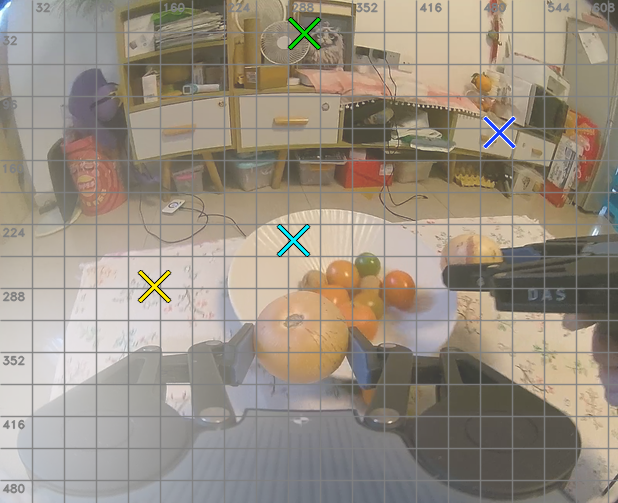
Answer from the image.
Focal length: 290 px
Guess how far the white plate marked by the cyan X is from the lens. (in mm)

about 306 millimeters

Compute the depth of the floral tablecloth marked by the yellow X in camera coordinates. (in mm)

about 282 millimeters

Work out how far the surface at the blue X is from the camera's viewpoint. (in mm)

about 1052 millimeters

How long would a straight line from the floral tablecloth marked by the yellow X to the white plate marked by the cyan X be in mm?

about 159 millimeters

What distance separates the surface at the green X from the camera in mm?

about 805 millimeters

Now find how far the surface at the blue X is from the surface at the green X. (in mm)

about 1016 millimeters

